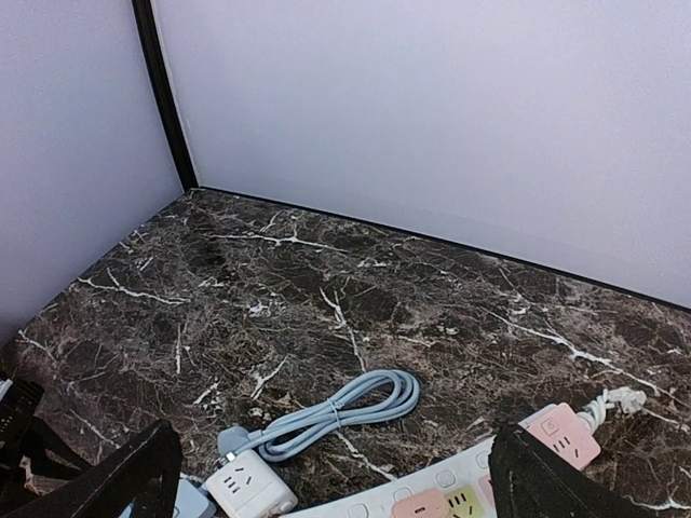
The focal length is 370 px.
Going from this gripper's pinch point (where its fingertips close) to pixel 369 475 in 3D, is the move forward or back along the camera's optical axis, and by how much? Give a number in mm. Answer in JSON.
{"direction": "forward", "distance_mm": 227}

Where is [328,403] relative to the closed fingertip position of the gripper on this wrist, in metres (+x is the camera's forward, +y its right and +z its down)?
(0.266, -0.007, 0.094)

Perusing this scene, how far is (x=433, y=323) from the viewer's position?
1.515 ft

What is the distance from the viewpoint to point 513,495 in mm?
78

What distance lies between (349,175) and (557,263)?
0.383 meters

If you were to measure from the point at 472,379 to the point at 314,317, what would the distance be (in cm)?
21.8

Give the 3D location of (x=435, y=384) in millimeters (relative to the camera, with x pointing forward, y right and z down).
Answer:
(393, 113, 141)

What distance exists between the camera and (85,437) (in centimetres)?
35.4

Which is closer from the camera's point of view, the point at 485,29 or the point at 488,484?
the point at 488,484

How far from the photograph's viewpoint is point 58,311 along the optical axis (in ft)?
1.757

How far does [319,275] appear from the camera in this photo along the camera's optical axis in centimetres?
55.3

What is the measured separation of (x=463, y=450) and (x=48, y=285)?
0.772m

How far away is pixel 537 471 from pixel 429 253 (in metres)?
0.515

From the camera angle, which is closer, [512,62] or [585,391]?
[585,391]

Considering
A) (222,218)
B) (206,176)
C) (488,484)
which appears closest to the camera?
(488,484)

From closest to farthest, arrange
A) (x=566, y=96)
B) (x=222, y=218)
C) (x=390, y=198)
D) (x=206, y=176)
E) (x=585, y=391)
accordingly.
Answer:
(x=585, y=391) < (x=566, y=96) < (x=390, y=198) < (x=222, y=218) < (x=206, y=176)

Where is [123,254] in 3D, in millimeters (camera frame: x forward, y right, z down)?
(650, -418, -12)

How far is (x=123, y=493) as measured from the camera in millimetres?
62

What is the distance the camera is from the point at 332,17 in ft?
1.545

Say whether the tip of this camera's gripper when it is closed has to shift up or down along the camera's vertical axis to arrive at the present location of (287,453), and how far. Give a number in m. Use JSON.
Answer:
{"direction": "down", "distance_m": 0.140}

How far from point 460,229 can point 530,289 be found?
156 mm

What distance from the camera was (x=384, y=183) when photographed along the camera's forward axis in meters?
0.608

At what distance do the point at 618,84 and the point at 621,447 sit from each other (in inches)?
16.94

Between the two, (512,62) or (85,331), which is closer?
(512,62)

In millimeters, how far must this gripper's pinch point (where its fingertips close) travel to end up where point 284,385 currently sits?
336

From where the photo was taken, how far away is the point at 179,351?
45.9cm

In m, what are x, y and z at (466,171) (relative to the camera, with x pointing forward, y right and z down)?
(0.520, 0.197, -0.133)
